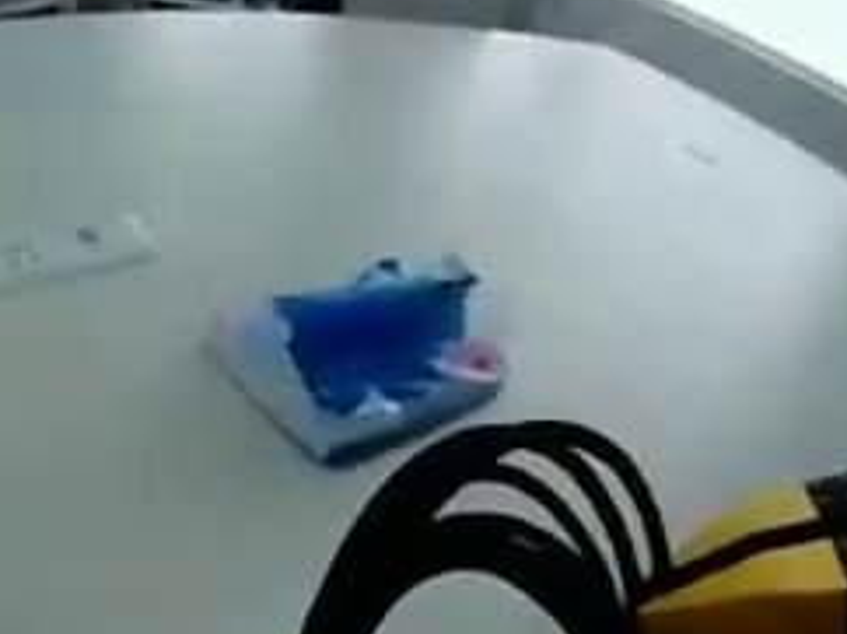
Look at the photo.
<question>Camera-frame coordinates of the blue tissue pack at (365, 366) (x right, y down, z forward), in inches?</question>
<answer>(0.2, 0.8, 14.3)</answer>
